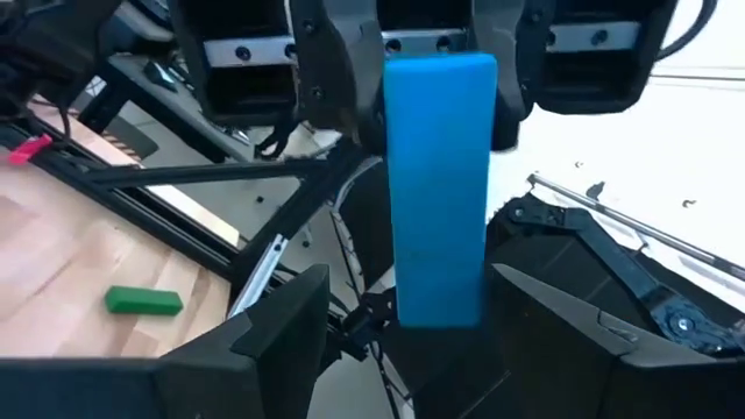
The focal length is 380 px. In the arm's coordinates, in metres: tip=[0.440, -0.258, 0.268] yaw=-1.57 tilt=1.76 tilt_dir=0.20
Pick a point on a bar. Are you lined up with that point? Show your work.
Bar: pixel (439, 185)
Spot straight below the gripper: below the picture
Gap right in the picture ~ -0.015 m
Gap up in the picture ~ -0.017 m (measured parallel to the ground, though from here the point appears above the landing spot)
Picture right, in the arm's axes = (cos(yaw), sin(yaw)) = (cos(-1.57), sin(-1.57)) = (0.001, -1.000)
Picture up, in the arm's axes = (-sin(yaw), cos(yaw)) = (1.000, 0.001)
Move = gap right * picture right + gap up * picture up = -0.015 * (0.001, -1.000) + (-0.017) * (1.000, 0.001) = (-0.017, 0.015) m
New position = tip + move = (0.440, -0.258) + (-0.017, 0.015) = (0.423, -0.243) m
Length of the move = sqrt((-0.017)**2 + 0.015**2) = 0.023 m
Lined up (within 0.02 m)? 0.023 >= 0.02, so no
